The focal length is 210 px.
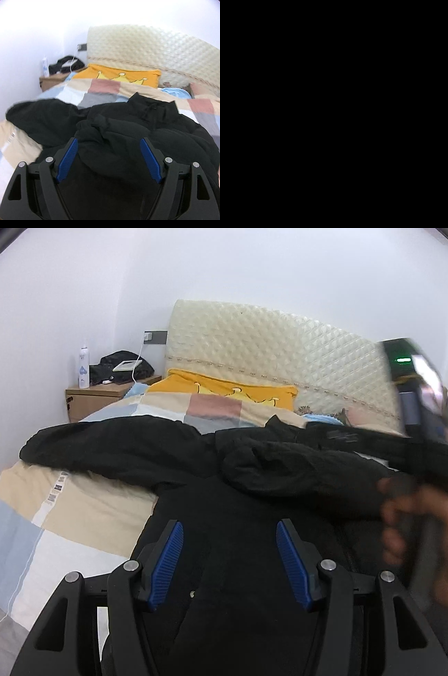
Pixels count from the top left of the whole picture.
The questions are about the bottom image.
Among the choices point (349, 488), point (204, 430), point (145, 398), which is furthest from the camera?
point (145, 398)

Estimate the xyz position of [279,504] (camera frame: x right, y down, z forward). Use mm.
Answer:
(88, 82, 318)

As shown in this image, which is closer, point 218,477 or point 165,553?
point 165,553

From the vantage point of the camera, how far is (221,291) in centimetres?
91.0

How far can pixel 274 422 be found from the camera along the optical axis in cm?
58.6

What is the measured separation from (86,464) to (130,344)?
112.9 centimetres

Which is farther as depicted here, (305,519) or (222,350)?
(222,350)

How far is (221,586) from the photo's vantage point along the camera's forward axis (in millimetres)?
189

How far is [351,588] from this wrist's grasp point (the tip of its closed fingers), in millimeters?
85

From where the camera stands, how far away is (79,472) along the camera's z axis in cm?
36.1

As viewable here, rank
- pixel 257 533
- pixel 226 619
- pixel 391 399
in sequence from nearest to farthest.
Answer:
pixel 226 619
pixel 257 533
pixel 391 399

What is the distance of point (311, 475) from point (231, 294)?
107.9cm

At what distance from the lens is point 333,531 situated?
0.934ft

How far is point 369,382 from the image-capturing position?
88.1cm

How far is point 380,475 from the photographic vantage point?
0.976ft

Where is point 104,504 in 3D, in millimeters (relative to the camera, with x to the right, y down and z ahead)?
(-200, 83, 307)

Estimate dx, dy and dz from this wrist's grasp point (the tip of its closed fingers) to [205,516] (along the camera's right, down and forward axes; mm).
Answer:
(-30, 43, 156)

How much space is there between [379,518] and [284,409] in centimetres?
50.9

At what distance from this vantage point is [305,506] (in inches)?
12.04

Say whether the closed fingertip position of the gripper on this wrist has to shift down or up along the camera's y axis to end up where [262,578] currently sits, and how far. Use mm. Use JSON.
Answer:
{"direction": "down", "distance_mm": 93}

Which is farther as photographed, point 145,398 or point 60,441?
point 145,398

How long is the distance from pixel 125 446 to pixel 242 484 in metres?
0.24

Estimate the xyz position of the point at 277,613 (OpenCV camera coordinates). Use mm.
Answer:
(52, 159, 160)

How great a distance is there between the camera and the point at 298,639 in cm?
13.1

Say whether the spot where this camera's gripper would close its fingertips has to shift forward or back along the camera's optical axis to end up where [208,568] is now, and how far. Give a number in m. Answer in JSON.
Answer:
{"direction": "forward", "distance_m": 0.082}

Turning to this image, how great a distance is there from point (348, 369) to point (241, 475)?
0.94 m

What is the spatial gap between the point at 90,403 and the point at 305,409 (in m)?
1.08
